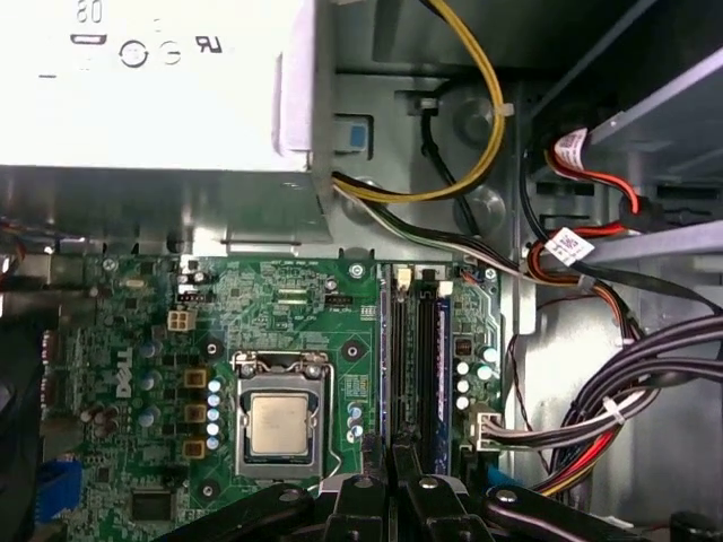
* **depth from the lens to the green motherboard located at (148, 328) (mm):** 238
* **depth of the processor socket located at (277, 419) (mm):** 232
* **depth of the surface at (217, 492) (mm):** 235
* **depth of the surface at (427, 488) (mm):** 105
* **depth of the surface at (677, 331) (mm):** 182
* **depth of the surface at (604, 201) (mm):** 253
